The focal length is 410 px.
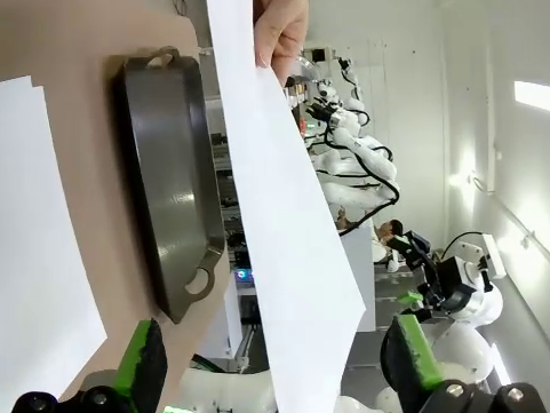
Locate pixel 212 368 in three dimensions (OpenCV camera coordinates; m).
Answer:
(-0.153, 0.399, 0.955)

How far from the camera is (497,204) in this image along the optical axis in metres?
3.671

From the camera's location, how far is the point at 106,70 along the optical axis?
18.68 inches

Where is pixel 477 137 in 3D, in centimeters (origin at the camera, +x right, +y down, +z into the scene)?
(218.0, -72.6, 404.7)

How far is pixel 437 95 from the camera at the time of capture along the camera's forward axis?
4.761 meters

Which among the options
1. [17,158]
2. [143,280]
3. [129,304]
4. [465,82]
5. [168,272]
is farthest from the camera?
[465,82]

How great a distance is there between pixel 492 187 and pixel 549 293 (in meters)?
1.407

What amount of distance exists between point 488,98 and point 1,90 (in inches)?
165.07

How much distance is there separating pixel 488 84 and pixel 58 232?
13.536ft

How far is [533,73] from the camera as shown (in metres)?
2.699

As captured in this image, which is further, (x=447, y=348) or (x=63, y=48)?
(x=447, y=348)

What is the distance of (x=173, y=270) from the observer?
0.640m

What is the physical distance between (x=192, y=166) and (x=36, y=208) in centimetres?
41.0

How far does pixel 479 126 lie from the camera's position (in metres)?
3.955

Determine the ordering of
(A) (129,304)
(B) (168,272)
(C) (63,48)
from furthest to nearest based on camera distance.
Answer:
(B) (168,272), (A) (129,304), (C) (63,48)

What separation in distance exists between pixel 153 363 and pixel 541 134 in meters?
3.416

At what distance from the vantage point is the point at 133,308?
0.520 m

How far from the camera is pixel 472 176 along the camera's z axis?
14.048ft

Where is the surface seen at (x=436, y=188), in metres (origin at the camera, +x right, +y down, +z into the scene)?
(2.083, -0.228, 5.070)

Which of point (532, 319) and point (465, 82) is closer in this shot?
point (532, 319)

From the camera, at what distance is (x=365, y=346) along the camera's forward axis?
3957 mm

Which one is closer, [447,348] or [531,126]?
[447,348]

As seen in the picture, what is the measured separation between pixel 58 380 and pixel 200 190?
476 millimetres
